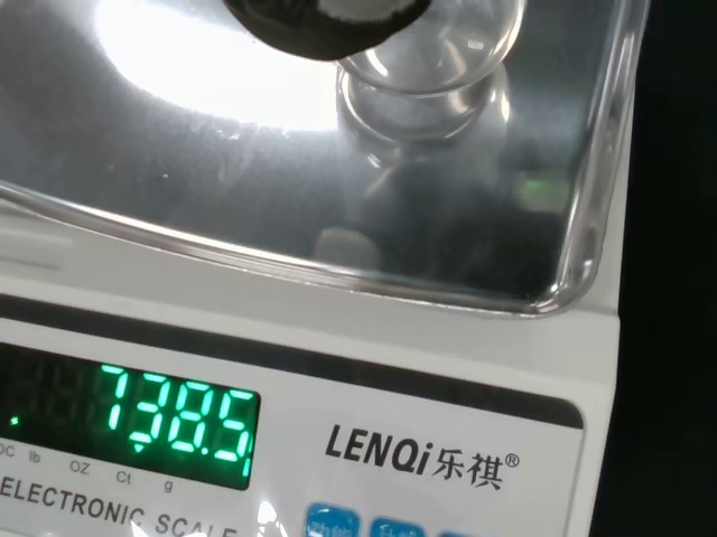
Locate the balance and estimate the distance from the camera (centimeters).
(471, 359), 16.1 centimeters

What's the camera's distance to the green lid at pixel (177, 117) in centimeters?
I can't spot any green lid.

